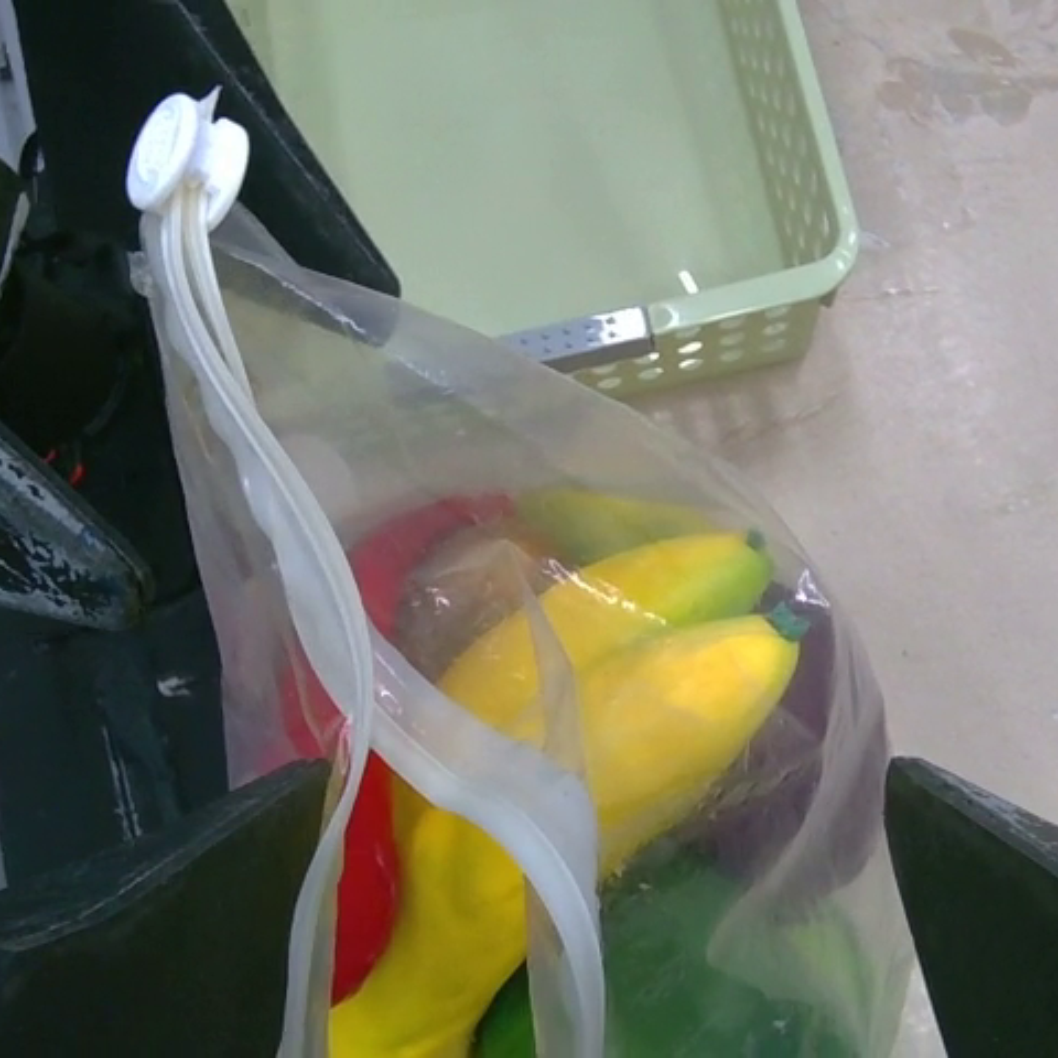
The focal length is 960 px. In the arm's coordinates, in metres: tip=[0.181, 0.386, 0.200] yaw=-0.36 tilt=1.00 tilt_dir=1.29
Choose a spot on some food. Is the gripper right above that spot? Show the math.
Food: pixel (679, 695)
Going straight down, the gripper lands at: (613, 777)
Offset right in the picture ≈ 0.011 m
Offset up in the picture ≈ 0.014 m
Picture right, in the arm's axes = (cos(yaw), sin(yaw)) = (cos(-0.36), sin(-0.36)) = (0.936, -0.352)
Picture up, in the arm's axes = (-sin(yaw), cos(yaw)) = (0.352, 0.936)
Move = offset right × picture right + offset up × picture up = 0.011 × (0.936, -0.352) + 0.014 × (0.352, 0.936) = (0.015, 0.009) m
Goal = tip + move = (0.181, 0.386) + (0.015, 0.009) = (0.196, 0.395) m
Length of the move = √(0.015² + 0.009²) = 0.017 m
Lined up (within 0.02 m)? 0.017 < 0.02, so yes
